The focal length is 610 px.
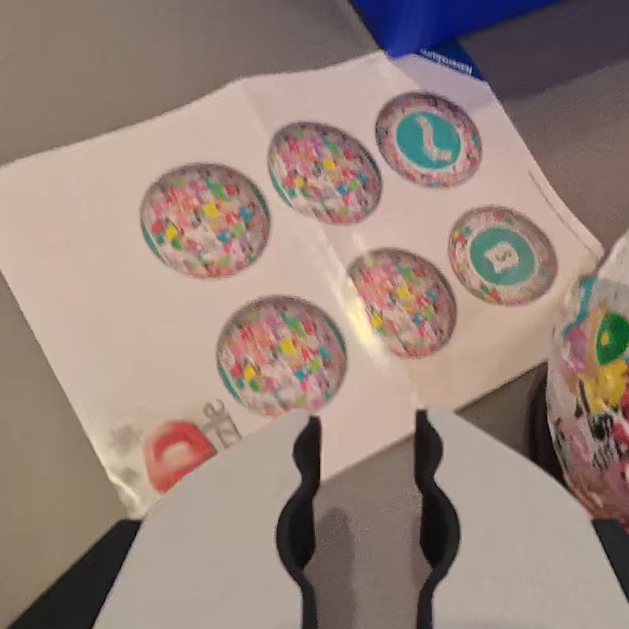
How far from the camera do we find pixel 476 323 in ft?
0.782

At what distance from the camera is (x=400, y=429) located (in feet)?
0.707

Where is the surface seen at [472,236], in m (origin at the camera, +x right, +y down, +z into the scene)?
(0.066, -0.027, 0.257)

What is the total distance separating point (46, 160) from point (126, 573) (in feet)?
0.646

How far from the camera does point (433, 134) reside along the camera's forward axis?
0.276 metres

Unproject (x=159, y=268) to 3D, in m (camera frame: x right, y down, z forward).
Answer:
(-0.052, -0.011, 0.233)

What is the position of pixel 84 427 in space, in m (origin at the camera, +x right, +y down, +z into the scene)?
(-0.073, 0.040, 0.204)

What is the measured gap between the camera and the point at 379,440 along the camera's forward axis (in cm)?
21.3

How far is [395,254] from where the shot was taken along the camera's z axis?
0.248 m

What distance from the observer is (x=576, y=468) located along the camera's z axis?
0.162 metres

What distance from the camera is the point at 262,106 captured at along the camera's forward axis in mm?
265

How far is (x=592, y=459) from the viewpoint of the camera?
0.152 m

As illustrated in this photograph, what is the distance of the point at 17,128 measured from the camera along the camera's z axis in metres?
0.250
